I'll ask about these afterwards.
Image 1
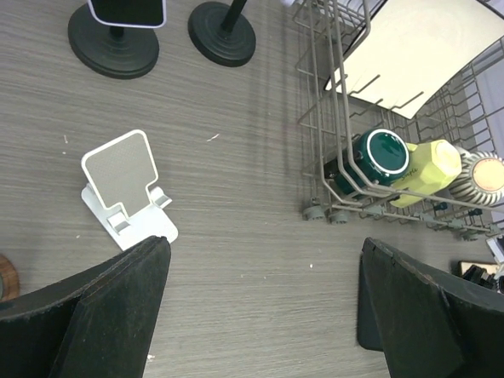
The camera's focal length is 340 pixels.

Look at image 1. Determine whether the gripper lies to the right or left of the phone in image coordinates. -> Right.
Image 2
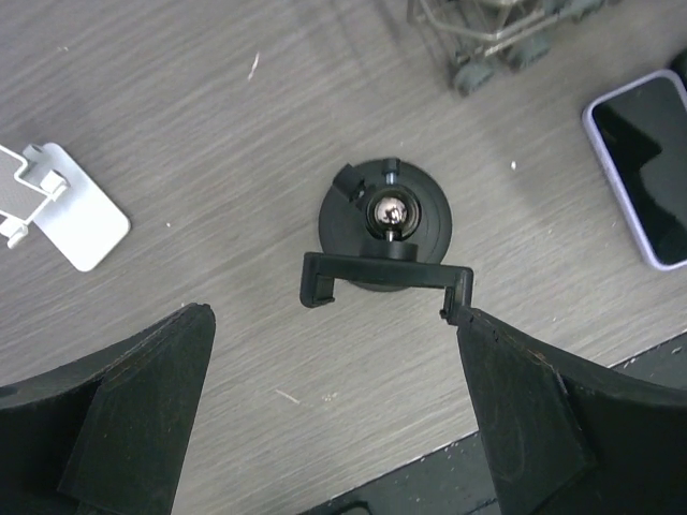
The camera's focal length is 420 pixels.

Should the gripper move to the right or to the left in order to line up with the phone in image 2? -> Right.
